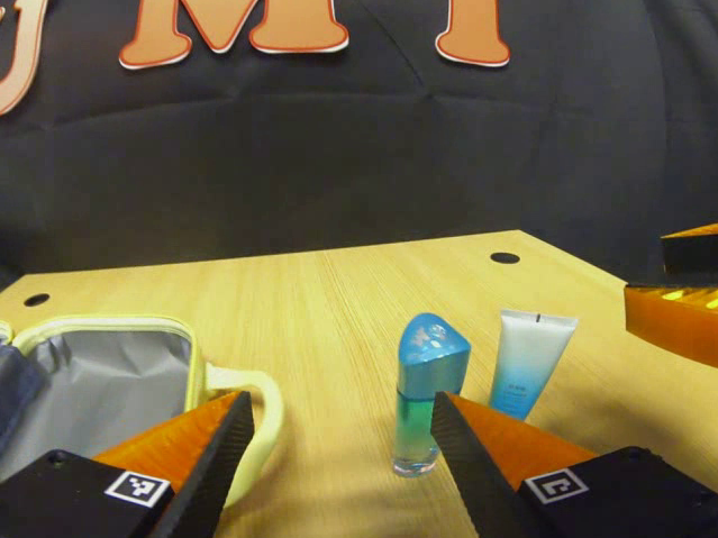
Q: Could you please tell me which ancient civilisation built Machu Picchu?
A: Machu Picchu was built by the Inca civilisation in the 15th century.
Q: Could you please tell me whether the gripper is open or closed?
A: The gripper is open, with a wide gap between its two fingers.
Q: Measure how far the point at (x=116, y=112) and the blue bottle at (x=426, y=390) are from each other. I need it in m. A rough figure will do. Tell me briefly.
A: About 0.65m, straight-line.
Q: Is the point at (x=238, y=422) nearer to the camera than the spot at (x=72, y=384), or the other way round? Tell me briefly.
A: The point at (x=238, y=422) is closest.
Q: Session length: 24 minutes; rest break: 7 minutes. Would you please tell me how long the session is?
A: 24 minutes
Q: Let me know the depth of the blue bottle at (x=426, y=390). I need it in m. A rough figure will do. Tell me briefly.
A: 0.18m, roughly.
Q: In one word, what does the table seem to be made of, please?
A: Wood
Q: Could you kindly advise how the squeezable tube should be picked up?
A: Grip it gently around the sides so that its contents aren't squeezed out.
